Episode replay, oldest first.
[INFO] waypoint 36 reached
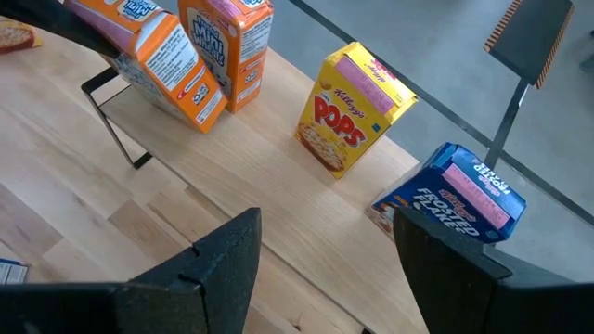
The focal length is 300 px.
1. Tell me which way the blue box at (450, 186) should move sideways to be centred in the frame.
left
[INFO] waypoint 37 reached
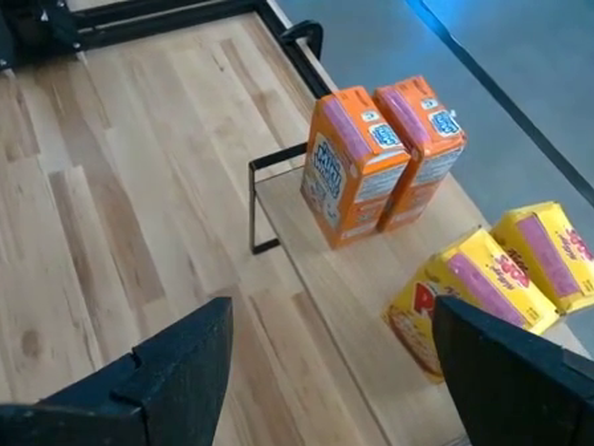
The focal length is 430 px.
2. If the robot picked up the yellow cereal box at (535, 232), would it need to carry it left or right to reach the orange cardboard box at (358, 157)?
left
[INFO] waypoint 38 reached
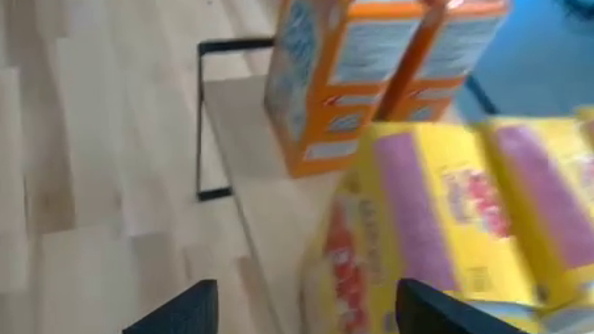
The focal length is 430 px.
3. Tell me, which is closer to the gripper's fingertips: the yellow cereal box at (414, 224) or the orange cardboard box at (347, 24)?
the yellow cereal box
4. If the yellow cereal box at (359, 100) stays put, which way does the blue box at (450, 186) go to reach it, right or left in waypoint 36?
left
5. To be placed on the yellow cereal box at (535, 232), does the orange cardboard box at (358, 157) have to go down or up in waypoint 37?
down
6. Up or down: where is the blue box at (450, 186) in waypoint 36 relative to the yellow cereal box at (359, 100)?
down
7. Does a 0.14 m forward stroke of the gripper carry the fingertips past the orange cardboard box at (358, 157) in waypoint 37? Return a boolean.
false
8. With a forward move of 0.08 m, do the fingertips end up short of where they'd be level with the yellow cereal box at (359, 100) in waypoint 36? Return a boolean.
true
